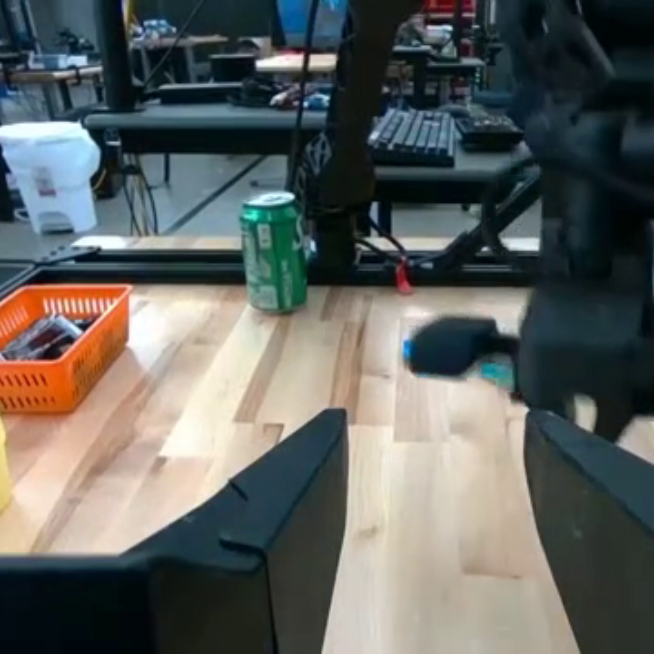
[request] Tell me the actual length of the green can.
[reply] About 12.4 cm.
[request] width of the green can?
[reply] About 6.1 cm.
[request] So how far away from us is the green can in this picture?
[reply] About 61.5 cm.
